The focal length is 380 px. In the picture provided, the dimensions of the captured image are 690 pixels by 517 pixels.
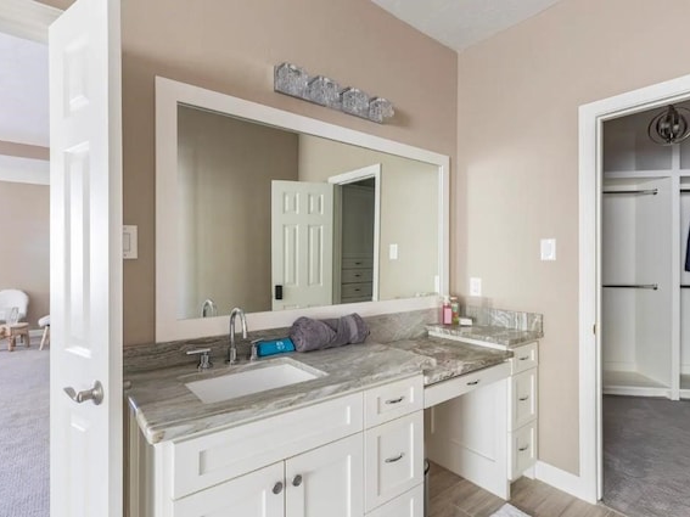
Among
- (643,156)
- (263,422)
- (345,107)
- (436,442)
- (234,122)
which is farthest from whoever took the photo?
(643,156)

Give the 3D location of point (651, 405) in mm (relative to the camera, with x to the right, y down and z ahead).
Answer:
(2734, 1312, 3422)

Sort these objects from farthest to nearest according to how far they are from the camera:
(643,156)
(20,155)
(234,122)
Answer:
(20,155) > (643,156) > (234,122)

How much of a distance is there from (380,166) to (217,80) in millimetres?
1036

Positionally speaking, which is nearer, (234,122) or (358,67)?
(234,122)

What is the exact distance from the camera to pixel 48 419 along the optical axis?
3.06 metres

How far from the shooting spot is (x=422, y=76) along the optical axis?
2.49 meters

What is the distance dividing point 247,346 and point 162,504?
2.40 feet

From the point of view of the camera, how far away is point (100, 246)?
1.06 meters

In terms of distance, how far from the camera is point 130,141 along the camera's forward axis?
145 cm

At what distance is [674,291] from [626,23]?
2824mm

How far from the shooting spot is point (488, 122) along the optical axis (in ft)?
8.36

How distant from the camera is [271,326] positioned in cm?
182

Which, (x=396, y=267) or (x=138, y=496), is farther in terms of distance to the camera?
(x=396, y=267)

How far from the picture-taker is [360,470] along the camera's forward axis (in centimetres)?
140

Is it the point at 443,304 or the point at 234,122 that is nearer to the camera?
the point at 234,122

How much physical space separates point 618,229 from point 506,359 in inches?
113

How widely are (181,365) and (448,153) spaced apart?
2125 mm

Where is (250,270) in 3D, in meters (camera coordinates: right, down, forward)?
(-0.45, 0.06, 1.80)

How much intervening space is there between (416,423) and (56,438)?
132 cm

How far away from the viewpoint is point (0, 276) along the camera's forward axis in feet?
19.4

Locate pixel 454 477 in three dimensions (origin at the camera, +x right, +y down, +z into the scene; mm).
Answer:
(653, 1306, 2281)

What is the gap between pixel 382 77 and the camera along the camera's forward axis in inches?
89.5
